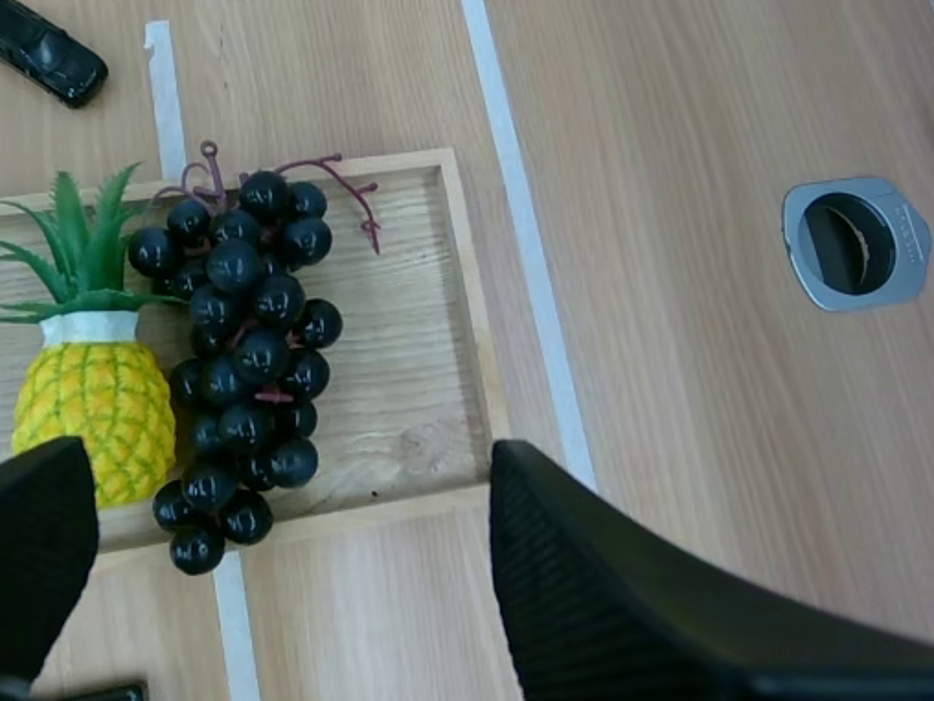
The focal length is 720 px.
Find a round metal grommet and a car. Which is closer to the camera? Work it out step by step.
Round metal grommet: pixel (857, 240), depth ≈ 37.4 cm
Car: pixel (35, 48), depth ≈ 32.7 cm
Depths: 32.7 < 37.4
Closer to the camera: car
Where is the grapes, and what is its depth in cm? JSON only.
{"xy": [238, 359], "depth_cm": 26.8}
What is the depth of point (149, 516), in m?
0.30
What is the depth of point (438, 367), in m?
0.33
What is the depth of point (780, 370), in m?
0.35
